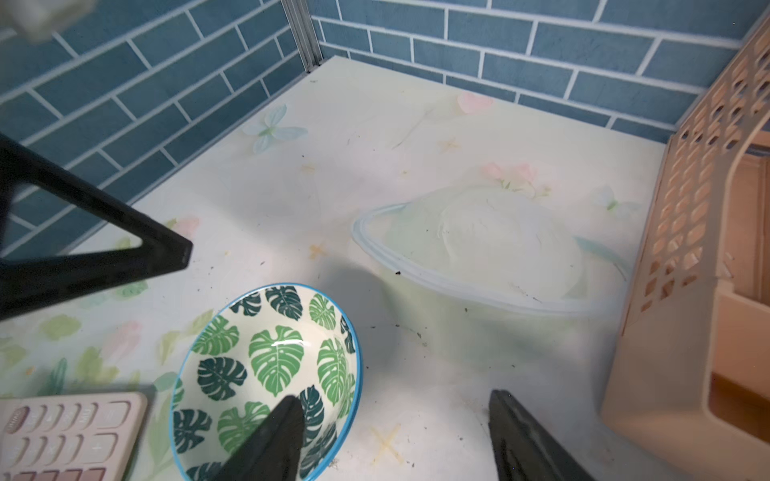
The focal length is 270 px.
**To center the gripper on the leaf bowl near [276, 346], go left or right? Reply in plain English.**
From the hand's current position, the leaf bowl near [276, 346] is to the left.

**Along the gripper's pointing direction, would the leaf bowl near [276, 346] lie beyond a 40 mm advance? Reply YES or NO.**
YES.

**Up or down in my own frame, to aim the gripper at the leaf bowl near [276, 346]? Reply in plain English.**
To aim directly at the leaf bowl near [276, 346], the end effector must shift, in its own frame, down.

